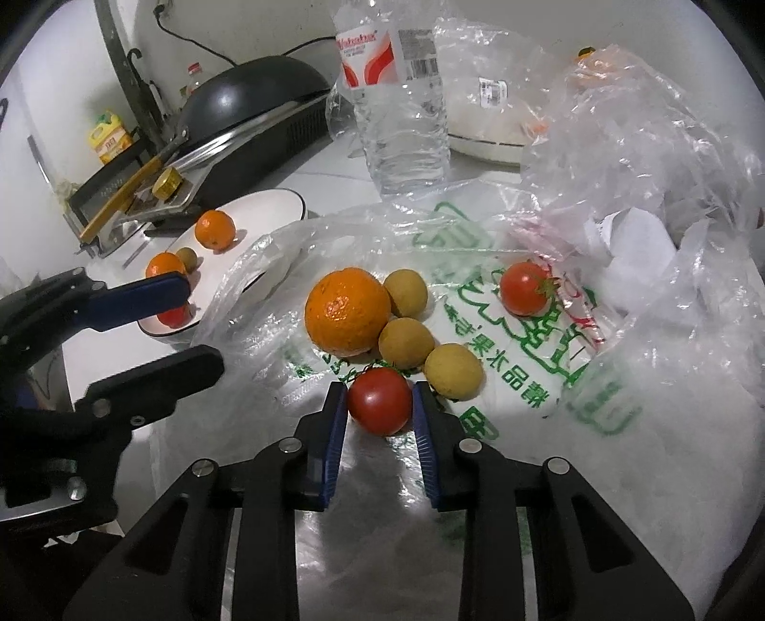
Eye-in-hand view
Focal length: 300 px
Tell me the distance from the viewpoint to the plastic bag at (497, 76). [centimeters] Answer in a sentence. The image puts the plastic bag at (497, 76) at a depth of 20.1 centimeters.
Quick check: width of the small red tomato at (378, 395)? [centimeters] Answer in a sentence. The true width of the small red tomato at (378, 395) is 2.8 centimeters.
